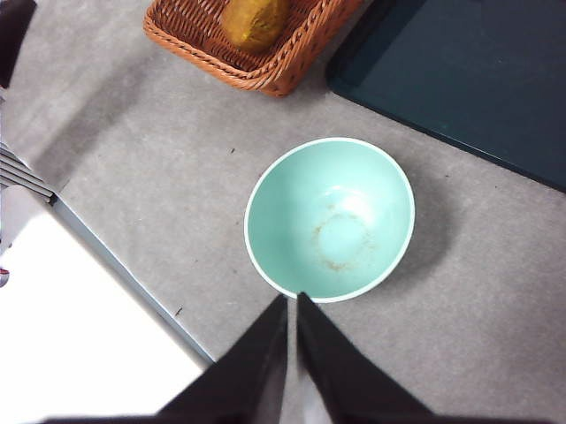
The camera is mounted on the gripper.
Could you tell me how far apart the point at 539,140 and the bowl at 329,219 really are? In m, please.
around 0.164 m
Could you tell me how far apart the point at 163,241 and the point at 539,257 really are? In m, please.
around 0.310 m
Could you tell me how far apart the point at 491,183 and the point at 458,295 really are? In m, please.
around 0.088 m
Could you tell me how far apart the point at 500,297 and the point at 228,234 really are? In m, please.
around 0.221 m
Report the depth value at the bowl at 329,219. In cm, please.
around 32.8 cm
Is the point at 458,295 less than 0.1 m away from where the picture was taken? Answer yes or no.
no
